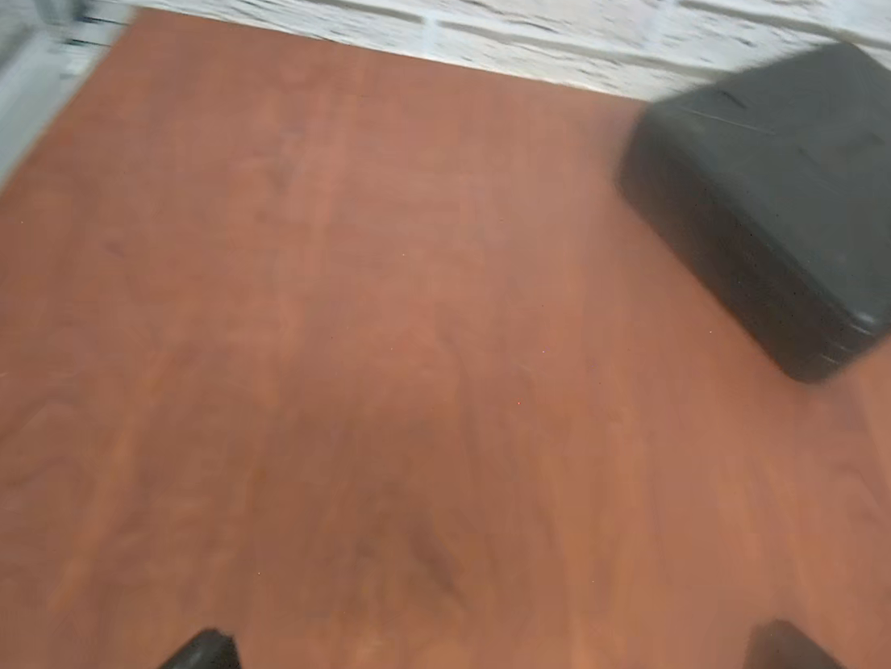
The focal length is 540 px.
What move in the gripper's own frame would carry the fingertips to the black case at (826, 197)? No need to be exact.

right 19 centimetres, up 1 centimetre, forward 25 centimetres

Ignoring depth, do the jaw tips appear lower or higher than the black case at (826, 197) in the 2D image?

lower

